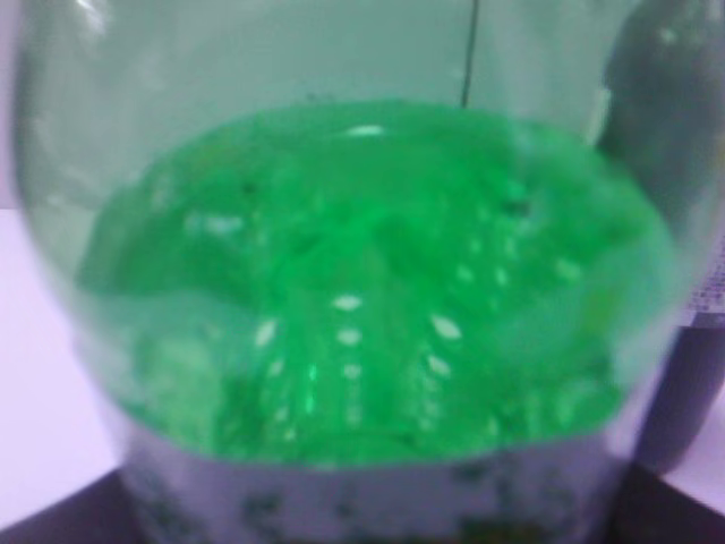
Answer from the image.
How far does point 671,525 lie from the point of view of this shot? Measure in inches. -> 2.5 in
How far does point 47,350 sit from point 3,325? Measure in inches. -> 1.2 in
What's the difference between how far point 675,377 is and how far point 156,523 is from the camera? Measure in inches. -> 3.9 in
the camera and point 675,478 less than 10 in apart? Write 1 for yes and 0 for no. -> 1
